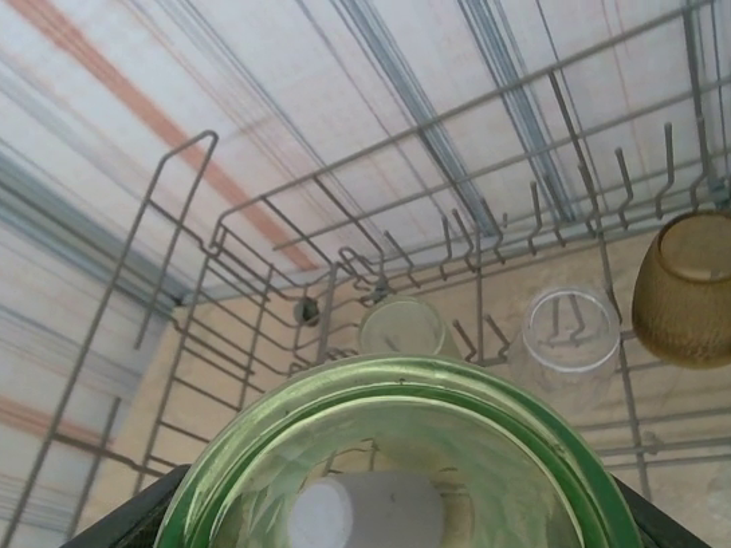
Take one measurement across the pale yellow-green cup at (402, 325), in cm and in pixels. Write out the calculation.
Physical size ≈ 5.8 cm
Edges: (362, 323), (450, 328)
Apparent size = √((450 - 362)² + (328 - 323)²) = 88 px
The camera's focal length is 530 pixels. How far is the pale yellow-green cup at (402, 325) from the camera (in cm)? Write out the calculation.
Depth = focal length · physical size / apparent size = 530 · 5.8 / 88 = 34.9 cm
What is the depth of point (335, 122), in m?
0.497
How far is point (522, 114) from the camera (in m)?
0.444
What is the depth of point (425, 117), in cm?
47.1
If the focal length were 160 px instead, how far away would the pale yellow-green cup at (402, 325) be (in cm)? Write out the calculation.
Depth = focal length · physical size / apparent size = 160 · 5.8 / 88 = 10.5 cm
